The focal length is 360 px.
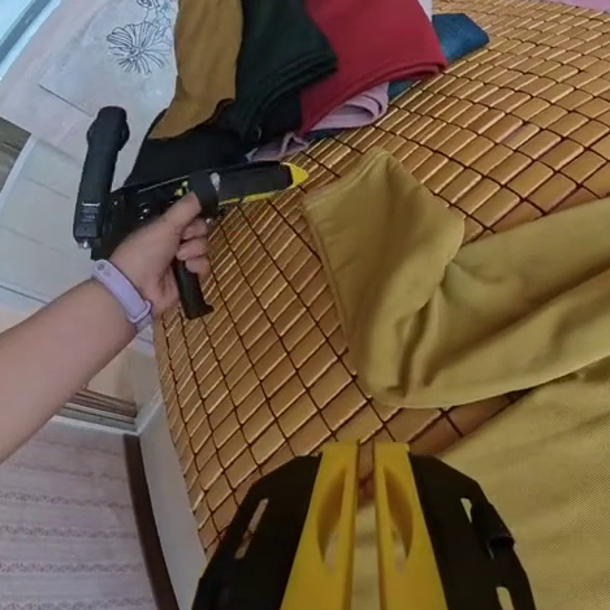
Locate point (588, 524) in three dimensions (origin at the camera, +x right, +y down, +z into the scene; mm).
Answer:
(131, 90, 110)

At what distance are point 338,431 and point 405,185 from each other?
21.0 centimetres

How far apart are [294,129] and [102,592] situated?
4.234 ft

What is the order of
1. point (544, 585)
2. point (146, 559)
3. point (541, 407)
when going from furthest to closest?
point (146, 559), point (541, 407), point (544, 585)

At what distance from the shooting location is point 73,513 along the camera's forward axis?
3.280ft

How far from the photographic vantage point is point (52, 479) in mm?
1063

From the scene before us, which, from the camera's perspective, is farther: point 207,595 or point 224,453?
point 224,453

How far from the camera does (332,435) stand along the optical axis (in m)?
0.229

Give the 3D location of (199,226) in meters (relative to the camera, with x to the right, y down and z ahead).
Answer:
(-0.086, -0.067, 0.305)

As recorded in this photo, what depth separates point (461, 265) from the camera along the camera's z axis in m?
0.232

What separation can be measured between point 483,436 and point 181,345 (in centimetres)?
36.4

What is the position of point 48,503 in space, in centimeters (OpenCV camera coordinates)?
(-92.7, 58.2, 97.0)

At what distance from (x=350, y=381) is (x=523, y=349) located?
114 mm

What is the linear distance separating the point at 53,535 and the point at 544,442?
4.505 feet

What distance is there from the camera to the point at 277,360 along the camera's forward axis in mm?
300

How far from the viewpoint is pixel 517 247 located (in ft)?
0.698

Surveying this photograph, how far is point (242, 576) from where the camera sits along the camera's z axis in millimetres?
60

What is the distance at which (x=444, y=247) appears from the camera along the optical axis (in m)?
0.241

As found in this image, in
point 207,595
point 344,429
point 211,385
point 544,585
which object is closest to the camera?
point 207,595

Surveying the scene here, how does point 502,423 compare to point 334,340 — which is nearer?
point 502,423

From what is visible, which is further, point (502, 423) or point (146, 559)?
point (146, 559)

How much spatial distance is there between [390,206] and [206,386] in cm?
23.9

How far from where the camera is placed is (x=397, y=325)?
0.770 ft
